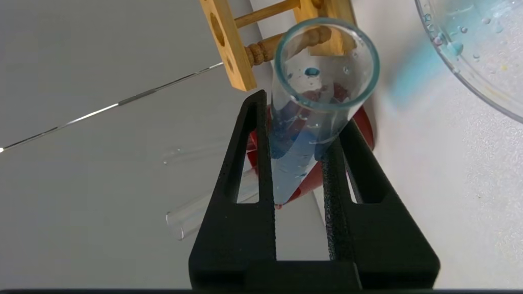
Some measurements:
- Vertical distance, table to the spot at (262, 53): 66 millimetres.
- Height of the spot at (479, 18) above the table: 25 millimetres.
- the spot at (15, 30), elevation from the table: 258 millimetres.
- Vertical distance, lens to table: 127 millimetres.
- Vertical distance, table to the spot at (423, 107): 0 millimetres.
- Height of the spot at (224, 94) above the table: 72 millimetres.
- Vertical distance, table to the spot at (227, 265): 132 millimetres.
